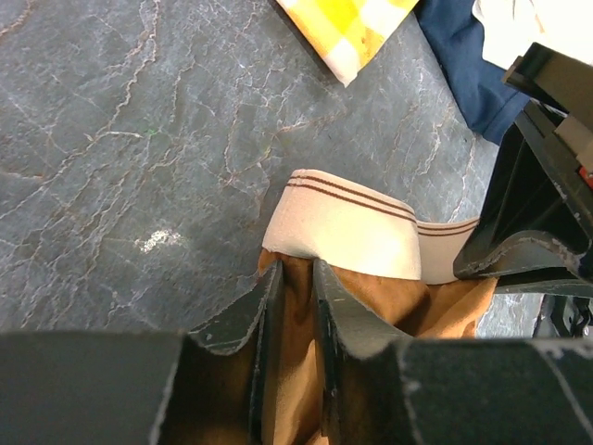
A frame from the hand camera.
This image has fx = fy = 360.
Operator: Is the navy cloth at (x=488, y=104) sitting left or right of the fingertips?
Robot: Right.
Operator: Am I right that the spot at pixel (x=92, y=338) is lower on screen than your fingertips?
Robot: Yes.
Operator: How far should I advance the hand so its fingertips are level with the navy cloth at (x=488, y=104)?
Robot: 15.3 cm.
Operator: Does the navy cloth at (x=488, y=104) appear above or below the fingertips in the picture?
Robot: Above.
